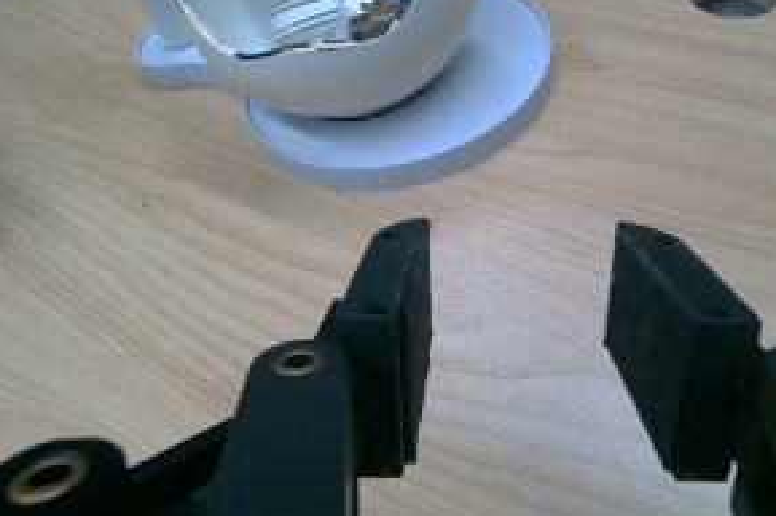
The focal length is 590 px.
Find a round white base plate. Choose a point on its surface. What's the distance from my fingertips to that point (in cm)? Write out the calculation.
Where the fingertips would meet: pixel (520, 283), depth ≈ 11.2 cm
Round white base plate: pixel (401, 149), depth ≈ 27.0 cm
Forward = object depth - fingertip depth = 27.0 - 11.2 = 15.8 cm
Right of the fingertips ≈ -4.2 cm
Down from the fingertips ≈ -5.3 cm
Straight-line distance = √(forward² + right² + down²) = √(15.8² + (-4.2)² + (-5.3)²) = 17.2 cm
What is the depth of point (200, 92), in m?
0.343
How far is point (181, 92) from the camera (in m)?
0.347
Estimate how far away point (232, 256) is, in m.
0.263
